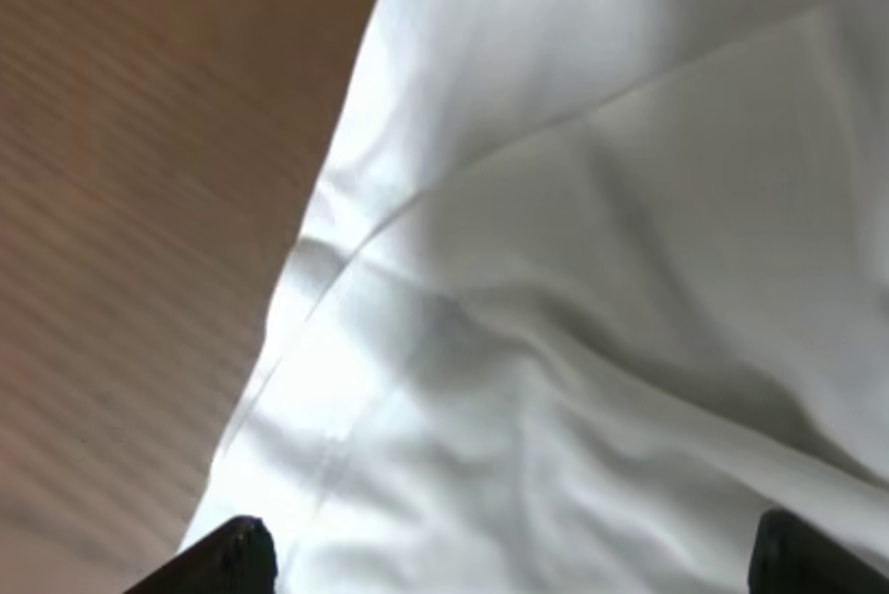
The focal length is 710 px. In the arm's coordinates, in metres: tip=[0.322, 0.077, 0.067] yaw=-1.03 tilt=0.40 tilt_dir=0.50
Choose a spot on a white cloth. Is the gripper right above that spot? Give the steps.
White cloth: pixel (747, 226)
Where the gripper would land: (488, 415)
Gap right in the picture ≈ 0.062 m
Gap up in the picture ≈ 0.047 m
Picture right, in the arm's axes = (cos(yaw), sin(yaw)) = (cos(-1.03), sin(-1.03)) = (0.515, -0.857)
Picture up, in the arm's axes = (-sin(yaw), cos(yaw)) = (0.857, 0.515)
Move = gap right × picture right + gap up × picture up = 0.062 × (0.515, -0.857) + 0.047 × (0.857, 0.515) = (0.072, -0.029) m
New position = tip + move = (0.322, 0.077) + (0.072, -0.029) = (0.394, 0.048) m
Distance to move = √(0.072² + (-0.029)²) = 0.078 m
Lined up (within 0.02 m)? 0.078 ≥ 0.02, so no
